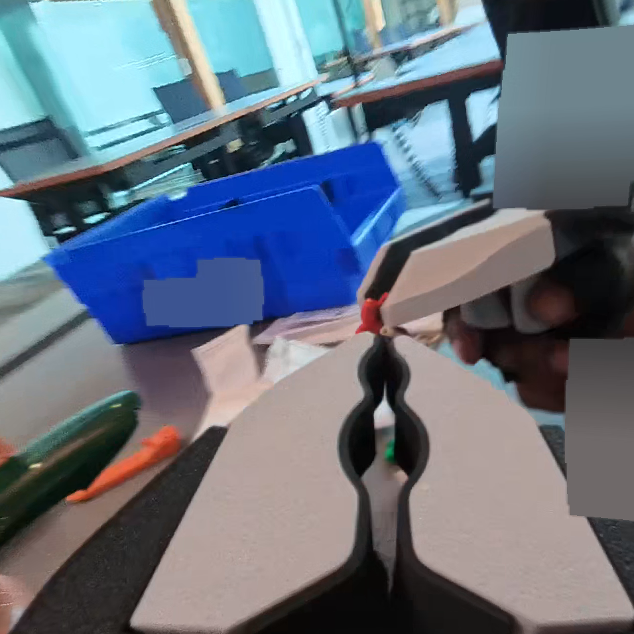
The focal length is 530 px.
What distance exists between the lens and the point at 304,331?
43.7 cm

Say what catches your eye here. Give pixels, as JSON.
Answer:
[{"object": "orange brick separator", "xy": [134, 464]}, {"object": "blue bin", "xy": [231, 251]}]

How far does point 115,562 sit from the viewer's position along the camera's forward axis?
73mm

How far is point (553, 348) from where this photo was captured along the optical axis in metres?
0.181

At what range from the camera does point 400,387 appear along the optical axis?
0.107m
